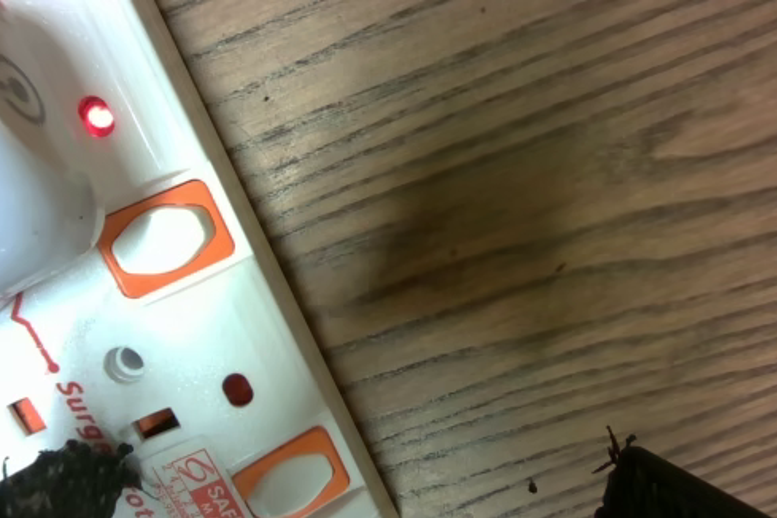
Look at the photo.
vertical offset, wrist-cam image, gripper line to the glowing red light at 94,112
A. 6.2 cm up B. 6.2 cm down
A.
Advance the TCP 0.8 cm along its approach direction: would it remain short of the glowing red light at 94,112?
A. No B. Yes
B.
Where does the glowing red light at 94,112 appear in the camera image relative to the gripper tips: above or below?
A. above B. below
A.
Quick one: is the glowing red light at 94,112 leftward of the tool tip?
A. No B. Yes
B.
